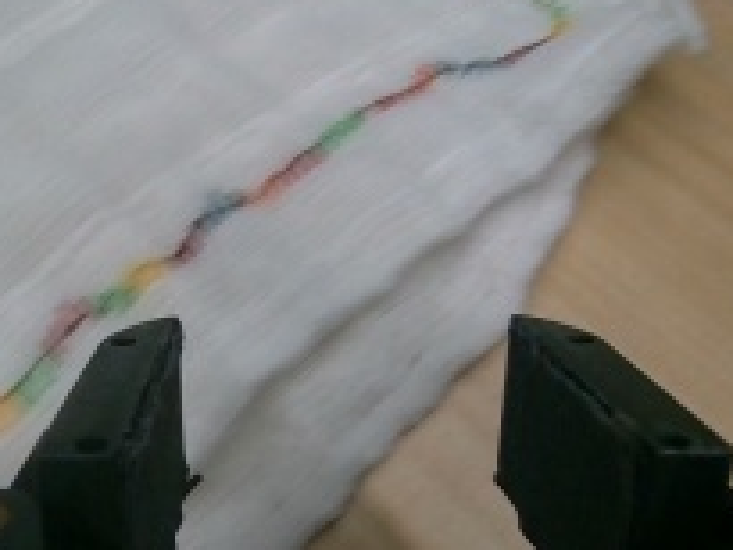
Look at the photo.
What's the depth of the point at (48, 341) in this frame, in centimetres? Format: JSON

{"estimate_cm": 12.9}

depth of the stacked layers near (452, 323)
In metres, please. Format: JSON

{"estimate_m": 0.145}

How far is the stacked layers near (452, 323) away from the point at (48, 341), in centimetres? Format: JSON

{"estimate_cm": 7.2}

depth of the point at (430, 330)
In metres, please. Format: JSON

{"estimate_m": 0.143}

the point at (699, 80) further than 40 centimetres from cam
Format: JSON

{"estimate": false}

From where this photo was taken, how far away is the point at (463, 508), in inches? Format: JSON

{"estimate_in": 5.2}

